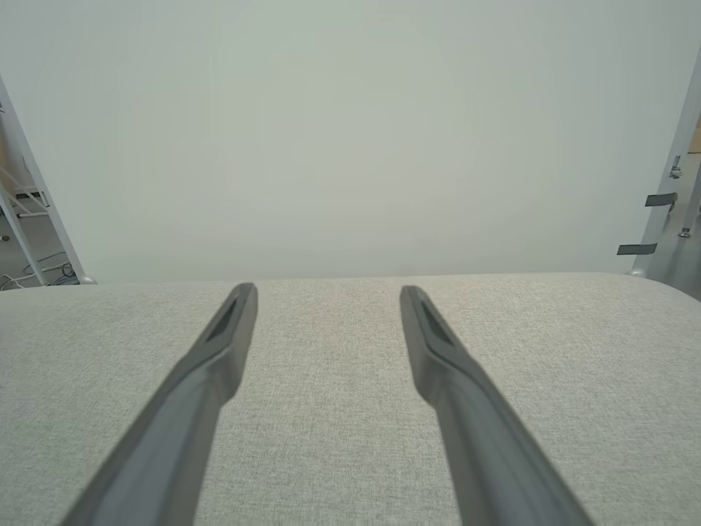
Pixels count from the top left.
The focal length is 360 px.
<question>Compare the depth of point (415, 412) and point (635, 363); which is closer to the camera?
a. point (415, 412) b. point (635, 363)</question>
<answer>a. point (415, 412)</answer>
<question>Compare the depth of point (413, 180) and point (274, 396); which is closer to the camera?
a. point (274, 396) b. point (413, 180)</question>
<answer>a. point (274, 396)</answer>
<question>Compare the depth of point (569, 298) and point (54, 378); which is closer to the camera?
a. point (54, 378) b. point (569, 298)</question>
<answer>a. point (54, 378)</answer>
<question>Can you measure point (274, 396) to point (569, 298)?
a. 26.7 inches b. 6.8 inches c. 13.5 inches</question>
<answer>c. 13.5 inches</answer>
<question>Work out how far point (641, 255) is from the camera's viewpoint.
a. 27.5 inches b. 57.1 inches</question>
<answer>a. 27.5 inches</answer>
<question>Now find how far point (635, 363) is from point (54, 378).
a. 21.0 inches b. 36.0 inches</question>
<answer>a. 21.0 inches</answer>
